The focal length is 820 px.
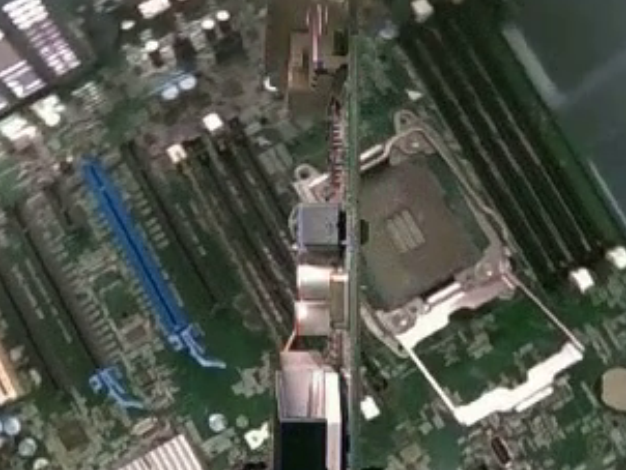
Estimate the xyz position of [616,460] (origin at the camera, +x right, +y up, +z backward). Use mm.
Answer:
(142, -106, -387)

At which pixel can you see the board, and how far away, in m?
[133,425], 0.374 m

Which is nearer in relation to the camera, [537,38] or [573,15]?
[573,15]

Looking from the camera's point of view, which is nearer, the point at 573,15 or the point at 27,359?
the point at 573,15

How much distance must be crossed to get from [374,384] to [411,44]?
165 millimetres

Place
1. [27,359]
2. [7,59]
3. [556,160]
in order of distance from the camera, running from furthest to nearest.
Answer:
[556,160] → [27,359] → [7,59]

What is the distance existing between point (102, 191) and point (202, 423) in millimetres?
118

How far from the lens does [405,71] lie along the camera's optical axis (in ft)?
1.324

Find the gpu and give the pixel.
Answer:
(318, 278)

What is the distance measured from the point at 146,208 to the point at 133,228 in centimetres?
1.3

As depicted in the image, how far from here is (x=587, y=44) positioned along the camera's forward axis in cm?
34.5

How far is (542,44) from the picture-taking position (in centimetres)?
38.6

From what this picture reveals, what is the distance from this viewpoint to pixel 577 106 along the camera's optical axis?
1.261 feet

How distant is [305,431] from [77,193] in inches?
11.11

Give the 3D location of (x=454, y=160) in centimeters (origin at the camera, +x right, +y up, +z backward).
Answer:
(6.8, 3.6, -39.8)

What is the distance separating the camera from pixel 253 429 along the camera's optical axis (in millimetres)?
377

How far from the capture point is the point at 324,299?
5.86 inches

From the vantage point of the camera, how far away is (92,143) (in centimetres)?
39.0

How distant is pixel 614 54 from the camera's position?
328 millimetres
